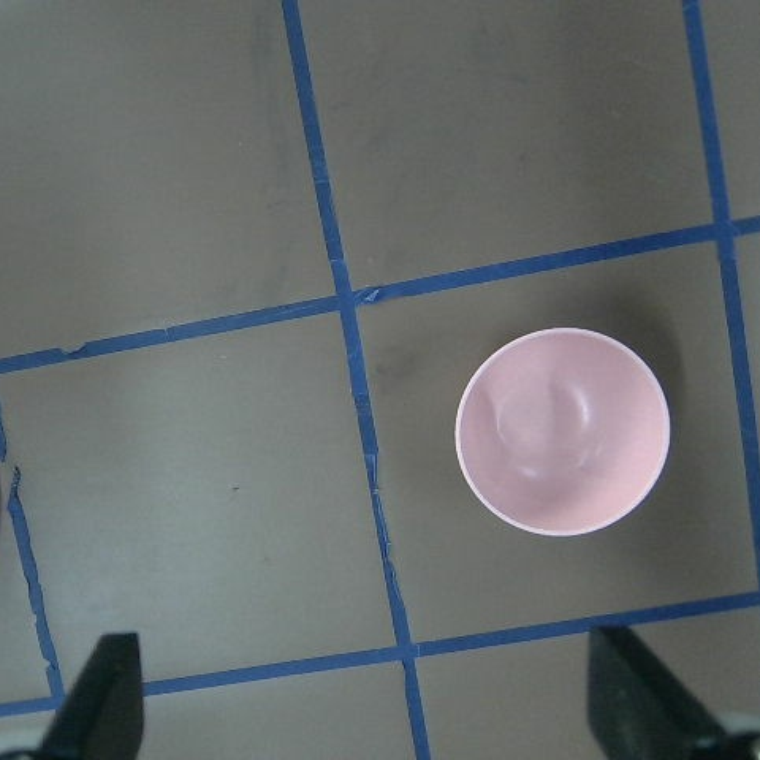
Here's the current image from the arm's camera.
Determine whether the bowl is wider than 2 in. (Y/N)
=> Y.
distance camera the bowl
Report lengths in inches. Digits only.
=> 17.9
